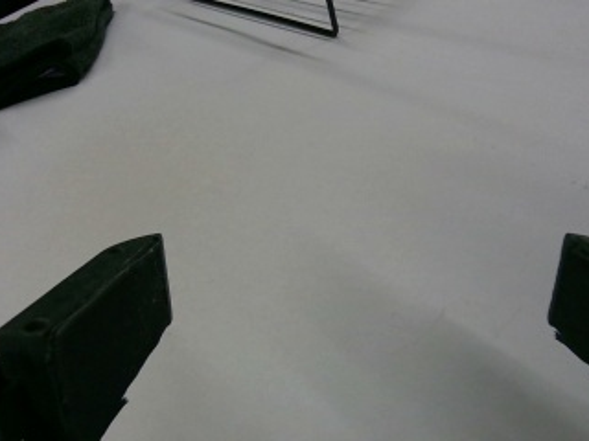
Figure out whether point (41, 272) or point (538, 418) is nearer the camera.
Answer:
point (538, 418)
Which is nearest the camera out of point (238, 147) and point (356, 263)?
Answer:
point (356, 263)
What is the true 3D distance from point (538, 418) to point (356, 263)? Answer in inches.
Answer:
3 inches
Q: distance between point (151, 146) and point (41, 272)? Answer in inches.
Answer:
4 inches
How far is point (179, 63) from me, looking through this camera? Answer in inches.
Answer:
12 inches
